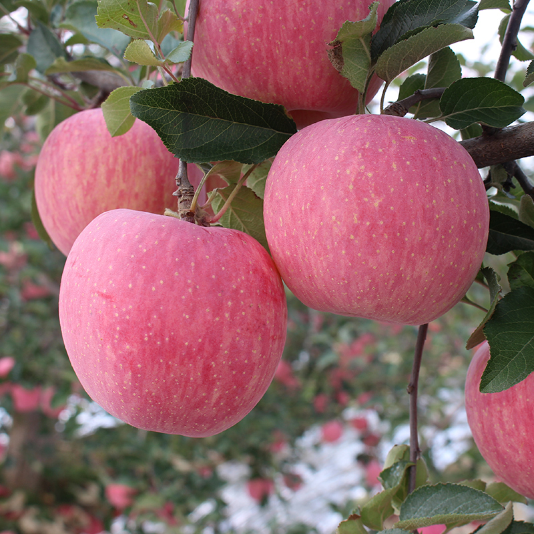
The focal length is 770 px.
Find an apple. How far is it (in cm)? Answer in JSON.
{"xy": [171, 321], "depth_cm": 25.5}
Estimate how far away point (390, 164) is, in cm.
25.0
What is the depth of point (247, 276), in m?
0.267
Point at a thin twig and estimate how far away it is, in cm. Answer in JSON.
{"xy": [414, 404], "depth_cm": 33.8}
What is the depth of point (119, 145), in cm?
33.4
